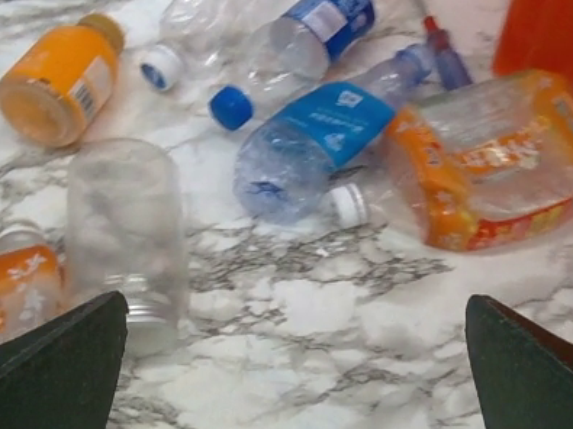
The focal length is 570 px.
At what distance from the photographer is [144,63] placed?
1.519ft

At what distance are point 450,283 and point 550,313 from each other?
2.76 inches

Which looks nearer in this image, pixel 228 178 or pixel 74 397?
pixel 74 397

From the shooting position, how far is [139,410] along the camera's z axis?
34.1cm

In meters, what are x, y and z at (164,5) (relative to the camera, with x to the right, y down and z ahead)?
(-0.115, -0.199, 0.556)

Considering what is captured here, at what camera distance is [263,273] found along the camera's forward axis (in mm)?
393

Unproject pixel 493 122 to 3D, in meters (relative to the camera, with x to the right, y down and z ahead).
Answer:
(0.151, -0.067, 0.408)

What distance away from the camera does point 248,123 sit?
0.460 m

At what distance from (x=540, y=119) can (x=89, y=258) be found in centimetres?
31.9

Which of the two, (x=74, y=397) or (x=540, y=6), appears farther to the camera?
(x=540, y=6)

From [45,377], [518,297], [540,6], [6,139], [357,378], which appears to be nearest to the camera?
[45,377]

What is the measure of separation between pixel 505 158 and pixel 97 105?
306 millimetres

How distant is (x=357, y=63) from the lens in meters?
0.509

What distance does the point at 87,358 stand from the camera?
4.95 inches

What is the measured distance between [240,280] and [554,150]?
23.7cm

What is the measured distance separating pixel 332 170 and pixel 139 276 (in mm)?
152

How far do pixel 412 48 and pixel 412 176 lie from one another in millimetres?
140

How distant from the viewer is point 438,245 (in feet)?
1.300

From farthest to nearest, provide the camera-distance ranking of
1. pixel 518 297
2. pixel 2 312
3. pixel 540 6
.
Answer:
pixel 540 6 → pixel 518 297 → pixel 2 312

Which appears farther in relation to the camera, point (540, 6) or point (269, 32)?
point (269, 32)

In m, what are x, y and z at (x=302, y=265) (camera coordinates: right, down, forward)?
(0.012, 0.036, 0.395)

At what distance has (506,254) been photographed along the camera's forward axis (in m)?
0.400

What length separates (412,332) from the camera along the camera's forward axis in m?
0.367
